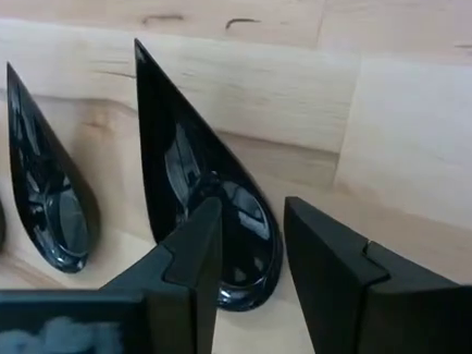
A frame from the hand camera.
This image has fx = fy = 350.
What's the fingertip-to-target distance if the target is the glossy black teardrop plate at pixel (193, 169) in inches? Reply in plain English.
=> Straight-line range from the fingertips to the glossy black teardrop plate at pixel (193, 169): 1.1 inches.
